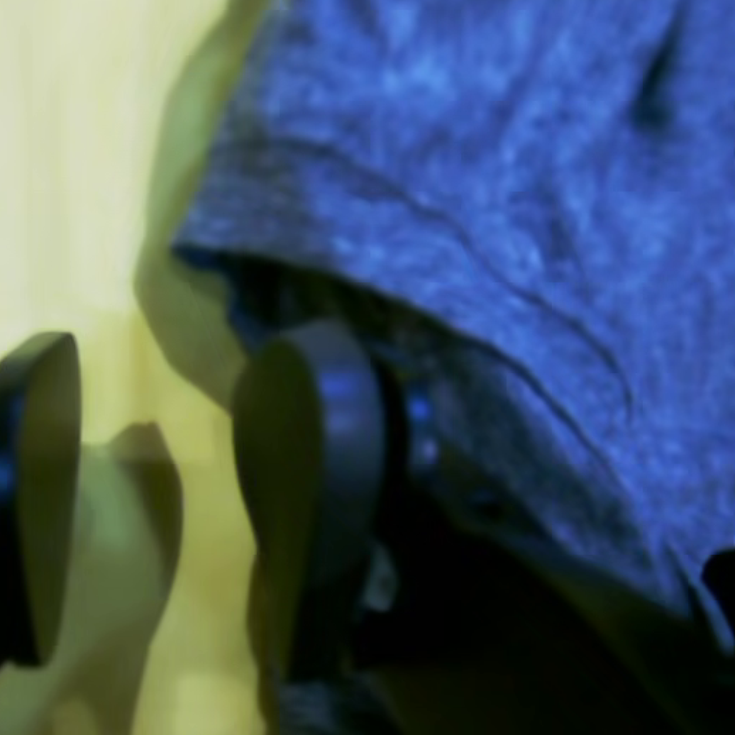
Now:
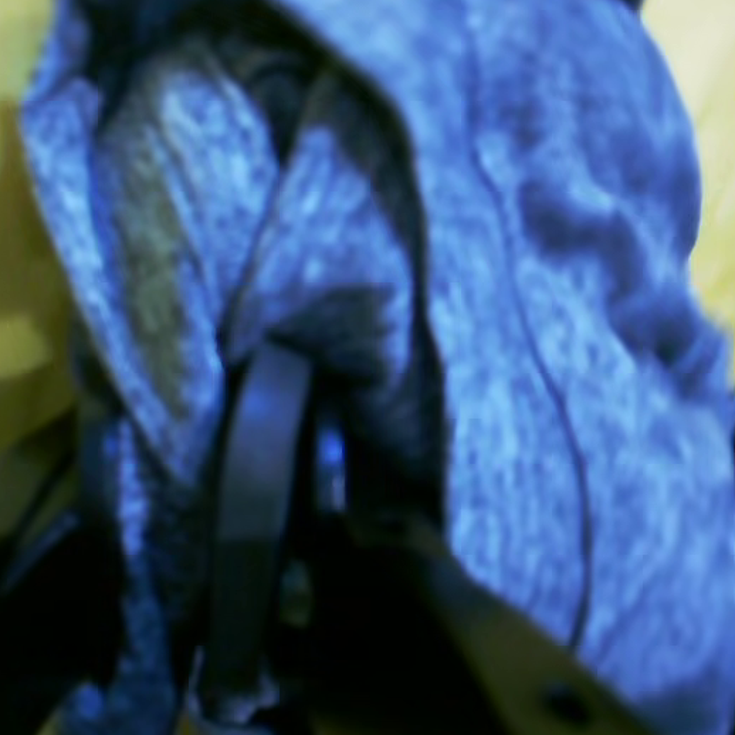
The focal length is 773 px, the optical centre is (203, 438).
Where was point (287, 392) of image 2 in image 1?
moved
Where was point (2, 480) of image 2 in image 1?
on the gripper
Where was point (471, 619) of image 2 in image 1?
on the gripper
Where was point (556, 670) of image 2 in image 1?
on the gripper
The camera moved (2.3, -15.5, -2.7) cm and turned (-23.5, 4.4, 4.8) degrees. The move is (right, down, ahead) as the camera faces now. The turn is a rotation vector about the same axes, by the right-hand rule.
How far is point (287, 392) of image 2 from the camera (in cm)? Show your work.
Same point in image 1: it moved, so can't triangulate
Depth ~ 9.1 cm
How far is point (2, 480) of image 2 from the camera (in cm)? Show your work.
Same point in image 1: it moves with the camera, so can't triangulate
Depth ~ 9.5 cm
